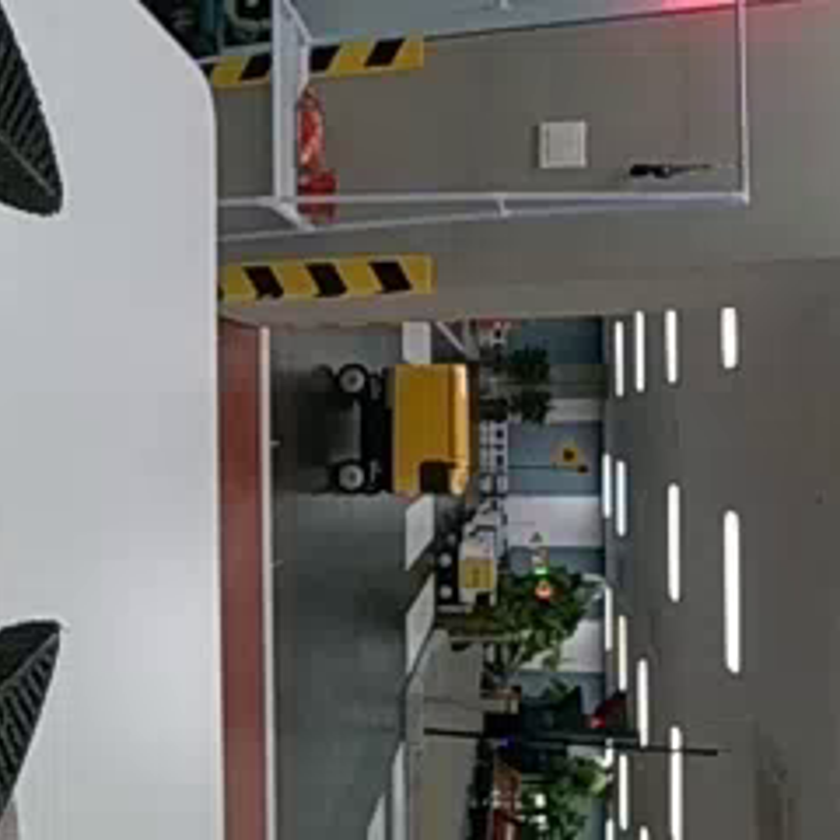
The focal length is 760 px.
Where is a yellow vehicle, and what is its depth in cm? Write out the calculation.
Pixel: (411, 397)
Edges: (402, 365), (402, 495)
Span in pixels = 495 − 365 = 130 px
Real span ≈ 71.5 cm
Distance from the camera = focal length × real span / span in pixels = 760 × 71.5 / 130 = 418.0 cm
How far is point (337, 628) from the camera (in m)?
4.33
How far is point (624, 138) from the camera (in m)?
2.00
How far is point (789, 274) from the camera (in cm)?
207.5
